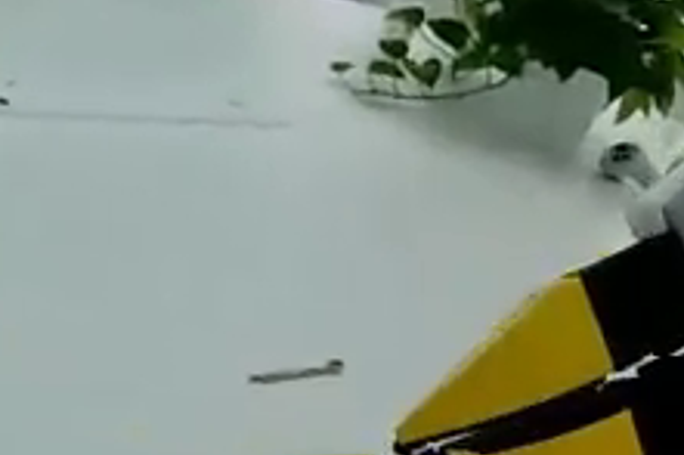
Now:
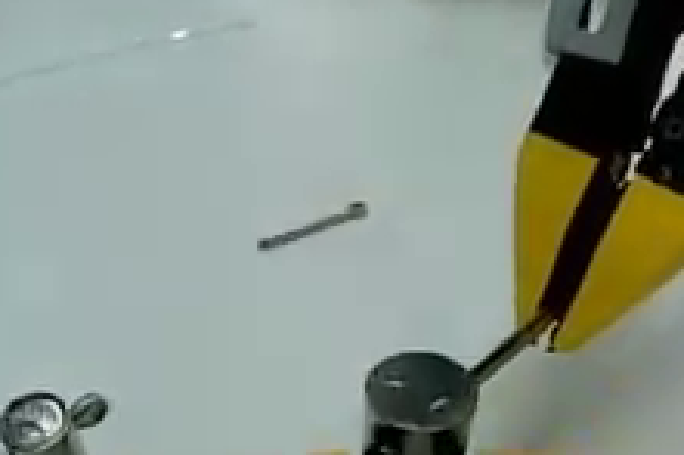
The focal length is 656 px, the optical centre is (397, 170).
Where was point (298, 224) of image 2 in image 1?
[284, 367]
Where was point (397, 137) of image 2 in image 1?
[383, 298]
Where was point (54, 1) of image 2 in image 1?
[104, 31]
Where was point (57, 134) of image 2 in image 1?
[92, 199]
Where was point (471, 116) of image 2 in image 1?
[450, 291]
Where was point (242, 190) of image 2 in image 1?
[247, 316]
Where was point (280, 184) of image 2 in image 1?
[278, 319]
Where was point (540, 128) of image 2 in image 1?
moved
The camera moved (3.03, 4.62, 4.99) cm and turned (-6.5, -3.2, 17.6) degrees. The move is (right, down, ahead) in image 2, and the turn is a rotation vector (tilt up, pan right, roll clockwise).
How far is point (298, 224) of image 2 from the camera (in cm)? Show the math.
In image 1: (284, 367)
Lens distortion: too large to triangulate
Depth ≈ 26.7 cm
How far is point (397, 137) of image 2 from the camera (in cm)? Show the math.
In image 1: (383, 298)
Lens distortion: small
Without the rotation = (383, 298) rotated by (6.5, 3.2, -17.6) degrees = (447, 216)
Shift in y = 216 - 137 = 79 px
Pixels from centre = 216 - 170 = 46 px
Depth = (focal length * move down - pixels from centre * move ahead) / shift = (656 * 4.62 - 46 * 4.99) / 79 = (3030.72 - 229.54) / 79 = 2801.18 / 79 = 35.5 cm
